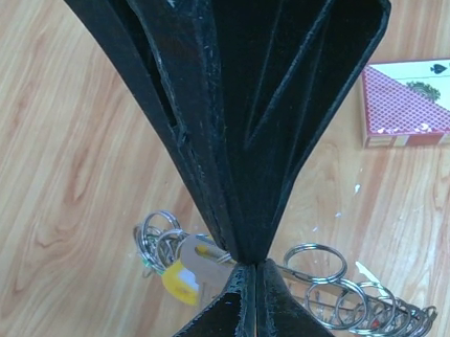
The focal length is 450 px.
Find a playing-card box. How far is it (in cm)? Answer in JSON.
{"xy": [424, 94], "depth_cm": 34.8}
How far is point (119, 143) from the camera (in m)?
0.384
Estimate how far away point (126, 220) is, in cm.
36.5
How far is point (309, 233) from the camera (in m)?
0.348
